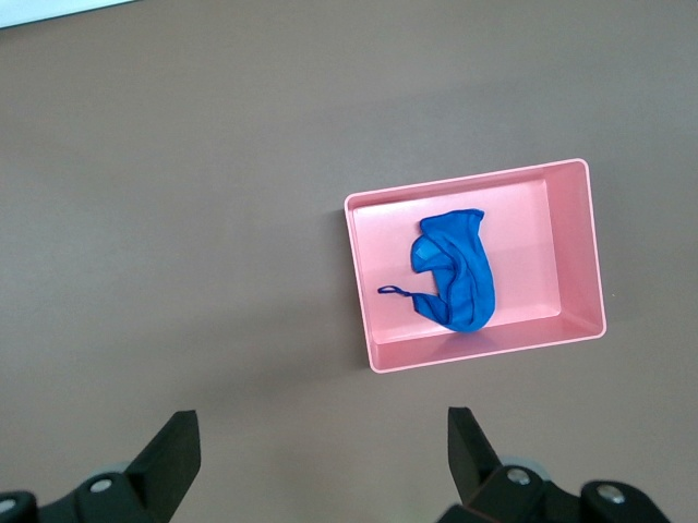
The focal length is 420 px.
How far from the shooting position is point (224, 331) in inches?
26.05

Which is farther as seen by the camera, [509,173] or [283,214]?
[283,214]

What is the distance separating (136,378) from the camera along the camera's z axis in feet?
2.194

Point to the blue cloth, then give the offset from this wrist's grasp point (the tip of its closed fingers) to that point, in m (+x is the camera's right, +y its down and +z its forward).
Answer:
(458, 270), offset (0.169, -0.049, 0.462)

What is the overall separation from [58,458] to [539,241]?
2.767ft

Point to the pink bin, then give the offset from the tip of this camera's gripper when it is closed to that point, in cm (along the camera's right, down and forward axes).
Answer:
(360, 283), offset (2.3, -3.2, 41.5)

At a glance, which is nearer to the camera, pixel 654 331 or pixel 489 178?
pixel 489 178

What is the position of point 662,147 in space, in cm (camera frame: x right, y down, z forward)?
(47.3, -17.6, 63.5)

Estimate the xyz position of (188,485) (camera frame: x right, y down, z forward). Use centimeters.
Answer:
(-5.4, 7.3, 13.7)

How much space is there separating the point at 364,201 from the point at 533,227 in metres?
0.267

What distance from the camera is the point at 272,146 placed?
2.089ft

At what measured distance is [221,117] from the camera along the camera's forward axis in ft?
2.077

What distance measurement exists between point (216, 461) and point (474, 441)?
26.37 inches

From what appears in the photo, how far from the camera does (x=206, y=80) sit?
62.8cm

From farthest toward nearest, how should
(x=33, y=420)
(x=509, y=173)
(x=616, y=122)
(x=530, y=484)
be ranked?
(x=33, y=420) > (x=616, y=122) > (x=509, y=173) > (x=530, y=484)

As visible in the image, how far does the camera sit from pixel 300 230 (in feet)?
2.126

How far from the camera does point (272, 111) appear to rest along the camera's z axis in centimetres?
63.2

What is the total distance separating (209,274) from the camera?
2.145ft

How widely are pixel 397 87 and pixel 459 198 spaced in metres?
0.191
